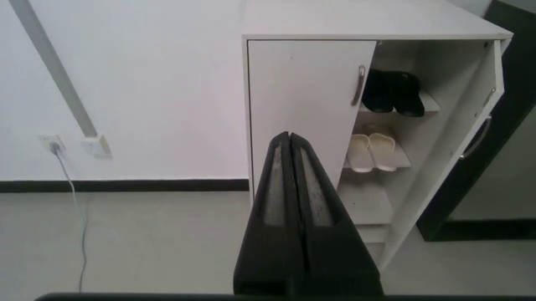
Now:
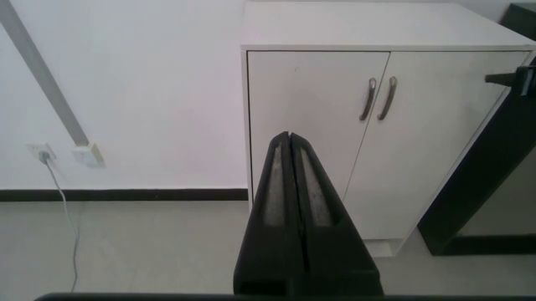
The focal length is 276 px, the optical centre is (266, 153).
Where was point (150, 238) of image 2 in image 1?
[155, 226]
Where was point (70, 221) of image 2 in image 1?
[79, 210]
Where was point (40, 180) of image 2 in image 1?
[51, 171]
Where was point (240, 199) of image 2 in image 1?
[242, 189]
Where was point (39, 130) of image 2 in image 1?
[51, 121]
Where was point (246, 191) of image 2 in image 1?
[247, 181]
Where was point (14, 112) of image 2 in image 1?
[28, 105]
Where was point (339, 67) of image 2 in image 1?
[331, 55]
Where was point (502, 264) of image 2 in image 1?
[492, 249]
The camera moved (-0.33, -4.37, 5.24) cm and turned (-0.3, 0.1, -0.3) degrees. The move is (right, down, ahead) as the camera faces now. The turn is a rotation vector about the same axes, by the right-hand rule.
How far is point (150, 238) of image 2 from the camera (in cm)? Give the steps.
Match in image 1: (155, 226)
Lens distortion: small
Without the rotation = (155, 226) rotated by (0.3, -0.1, 0.3) degrees = (154, 224)
Shift in y = 224 − 238 = -14 px
Pixels from centre = 224 − 153 = 71 px
Depth = (focal length × move down − pixels from centre × move ahead) ÷ shift = (276 × (-4.37) − 71 × 5.24) ÷ (-14) = (-1206.12 − 372.04) ÷ (-14) = -1578.16 ÷ (-14) = 112.7 cm
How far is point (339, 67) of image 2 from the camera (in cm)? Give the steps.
Match in image 1: (331, 55)
Lens distortion: small
Without the rotation = (331, 55) rotated by (0.3, -0.1, 0.3) degrees = (331, 54)
Shift in y = 54 − 67 = -13 px
Pixels from centre = 54 − 153 = -99 px
Depth = (focal length × move down − pixels from centre × move ahead) ÷ shift = (276 × (-4.37) − (-99) × 5.24) ÷ (-13) = (-1206.12 − (-518.76)) ÷ (-13) = -687.36 ÷ (-13) = 52.9 cm
